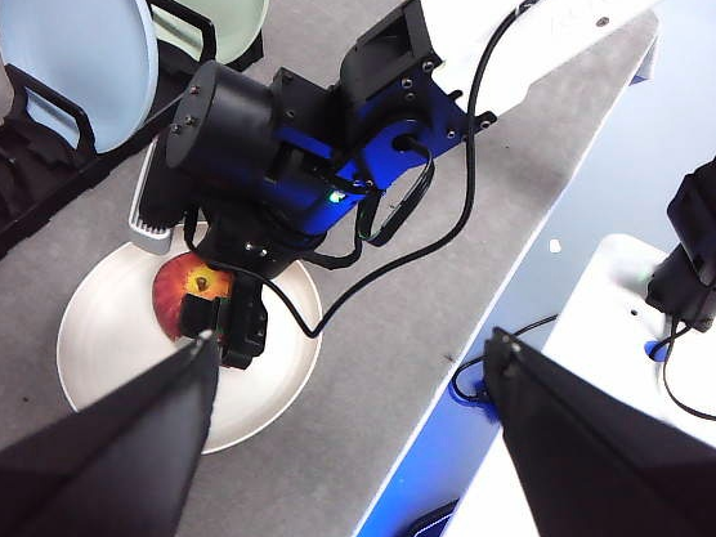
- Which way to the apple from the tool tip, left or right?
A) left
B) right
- A
